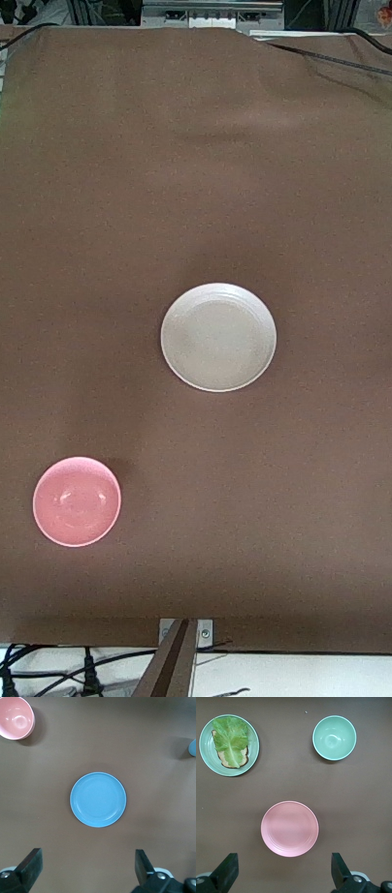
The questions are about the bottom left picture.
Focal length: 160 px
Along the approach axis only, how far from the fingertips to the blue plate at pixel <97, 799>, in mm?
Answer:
420 mm
